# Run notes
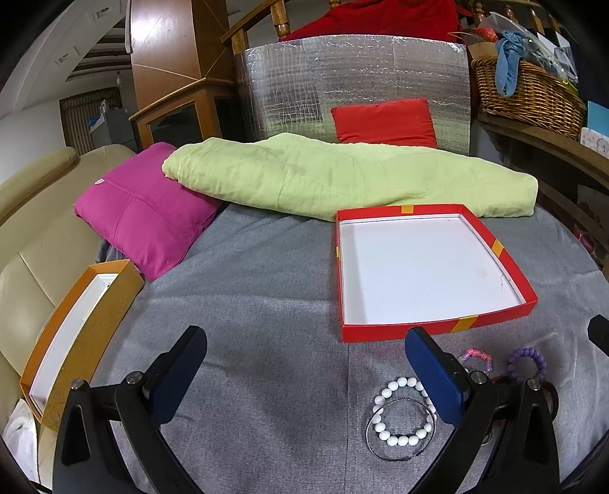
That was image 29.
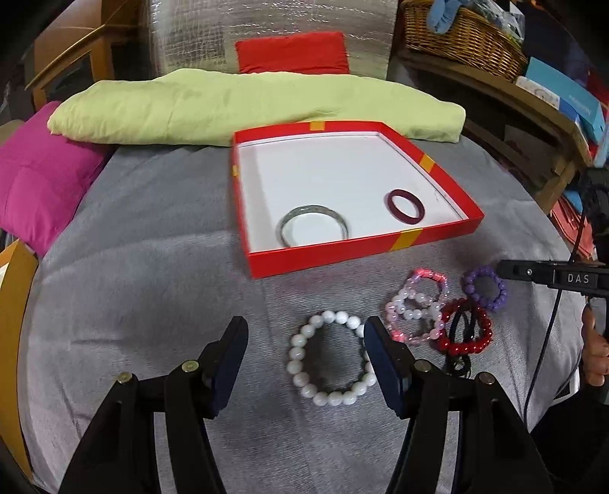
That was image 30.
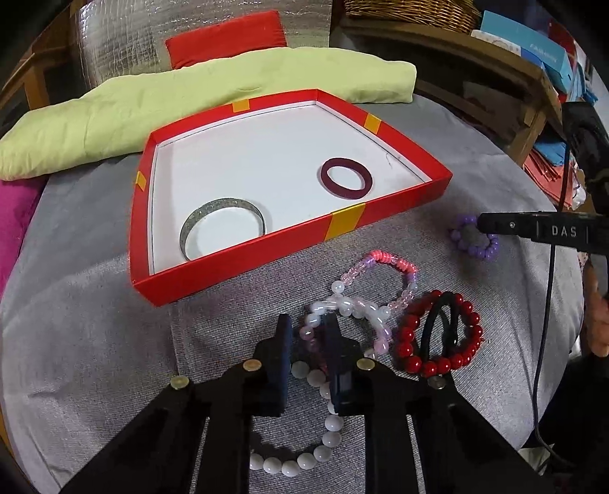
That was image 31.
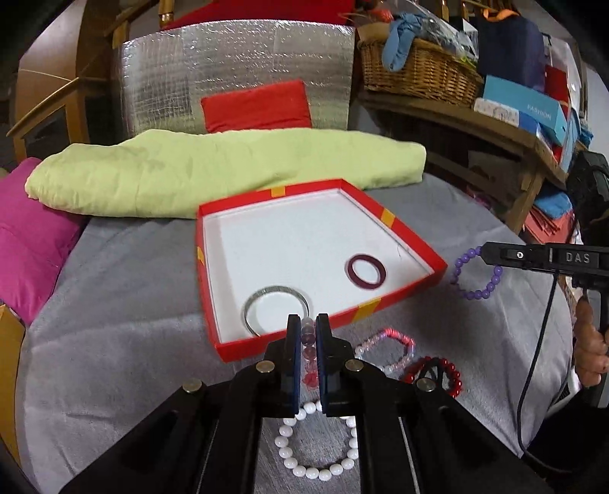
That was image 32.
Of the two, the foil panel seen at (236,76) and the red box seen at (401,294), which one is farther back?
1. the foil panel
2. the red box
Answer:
1
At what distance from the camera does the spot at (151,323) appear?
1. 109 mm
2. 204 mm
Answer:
2
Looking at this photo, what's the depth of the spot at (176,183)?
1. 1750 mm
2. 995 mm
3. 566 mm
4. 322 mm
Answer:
4
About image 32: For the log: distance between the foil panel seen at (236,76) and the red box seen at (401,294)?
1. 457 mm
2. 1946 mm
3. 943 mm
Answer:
3
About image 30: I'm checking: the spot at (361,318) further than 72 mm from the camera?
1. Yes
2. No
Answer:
1
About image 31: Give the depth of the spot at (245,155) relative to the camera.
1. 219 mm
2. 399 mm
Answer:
1
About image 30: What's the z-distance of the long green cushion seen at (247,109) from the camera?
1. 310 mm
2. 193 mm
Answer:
1
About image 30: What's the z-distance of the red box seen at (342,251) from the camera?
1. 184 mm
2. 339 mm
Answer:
1
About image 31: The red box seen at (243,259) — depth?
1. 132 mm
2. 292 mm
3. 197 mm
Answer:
1
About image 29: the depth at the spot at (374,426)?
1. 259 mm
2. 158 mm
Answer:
2
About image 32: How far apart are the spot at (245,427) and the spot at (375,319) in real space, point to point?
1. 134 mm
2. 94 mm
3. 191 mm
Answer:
3
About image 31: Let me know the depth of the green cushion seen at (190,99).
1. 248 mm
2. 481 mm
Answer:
1
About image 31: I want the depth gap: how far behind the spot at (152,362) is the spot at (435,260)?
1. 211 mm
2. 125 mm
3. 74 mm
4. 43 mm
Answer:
4
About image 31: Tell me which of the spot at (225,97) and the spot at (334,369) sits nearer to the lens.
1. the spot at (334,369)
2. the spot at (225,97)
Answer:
1
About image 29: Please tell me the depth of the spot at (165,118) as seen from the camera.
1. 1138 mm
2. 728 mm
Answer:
2
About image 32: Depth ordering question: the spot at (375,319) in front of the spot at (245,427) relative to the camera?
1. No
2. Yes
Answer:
1
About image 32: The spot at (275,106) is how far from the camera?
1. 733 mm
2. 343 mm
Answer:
1
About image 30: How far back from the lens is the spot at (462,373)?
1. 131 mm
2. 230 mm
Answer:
1
